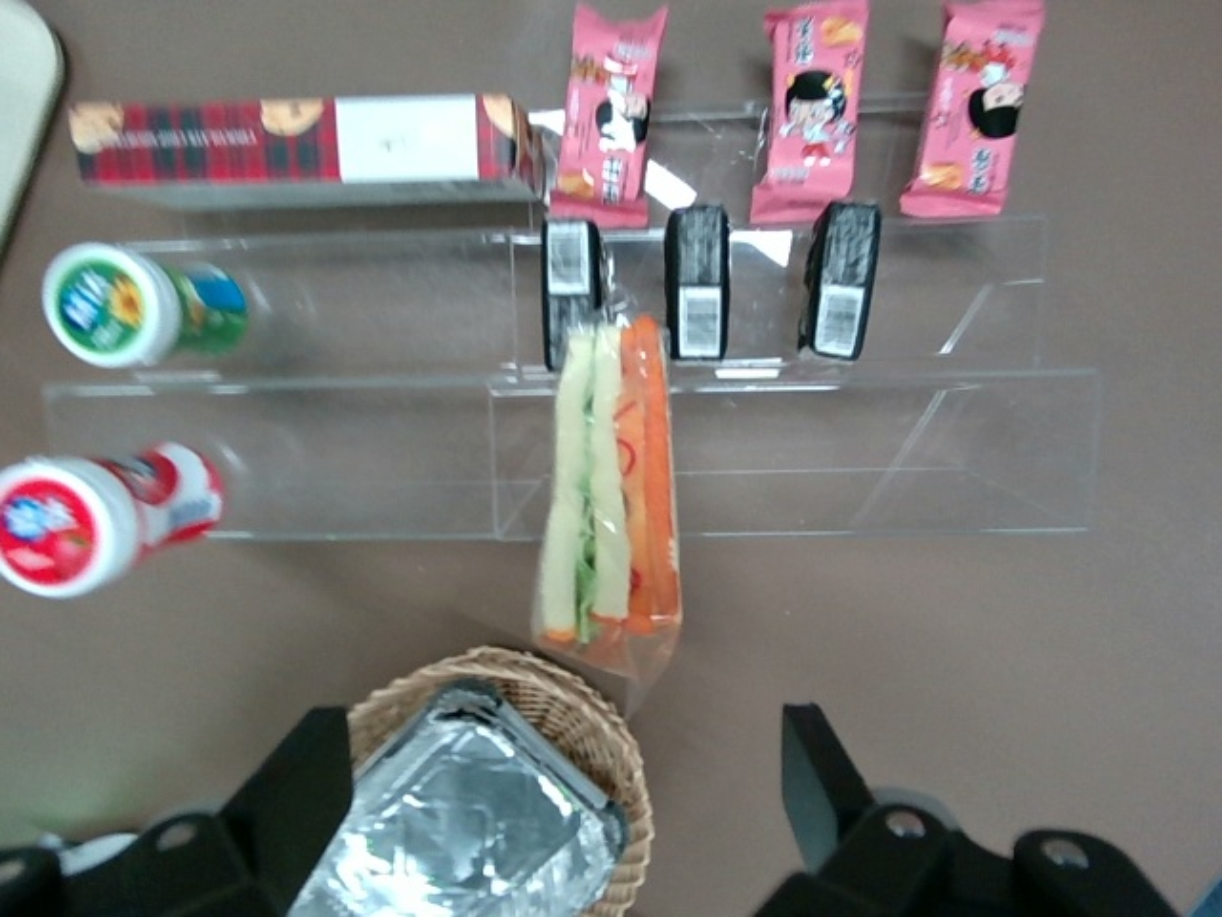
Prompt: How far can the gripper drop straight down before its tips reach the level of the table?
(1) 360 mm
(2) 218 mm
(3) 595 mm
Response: (1) 360 mm

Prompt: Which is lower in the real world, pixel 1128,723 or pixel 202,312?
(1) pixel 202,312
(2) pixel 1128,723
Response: (2) pixel 1128,723

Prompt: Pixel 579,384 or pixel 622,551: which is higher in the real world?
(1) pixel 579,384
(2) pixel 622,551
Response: (2) pixel 622,551

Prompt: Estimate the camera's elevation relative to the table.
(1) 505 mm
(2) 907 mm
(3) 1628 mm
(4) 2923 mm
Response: (1) 505 mm

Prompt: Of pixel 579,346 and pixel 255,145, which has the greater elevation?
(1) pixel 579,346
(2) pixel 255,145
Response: (1) pixel 579,346

